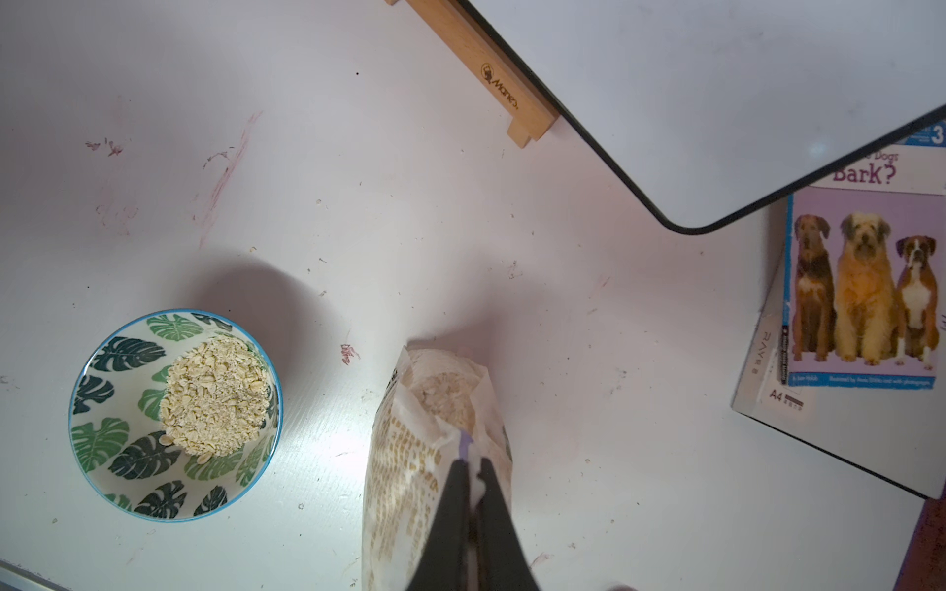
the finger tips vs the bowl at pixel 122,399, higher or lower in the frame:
lower
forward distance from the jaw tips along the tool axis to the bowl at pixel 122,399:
10 centimetres
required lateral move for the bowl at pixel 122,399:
left
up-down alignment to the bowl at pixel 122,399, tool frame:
7 centimetres down
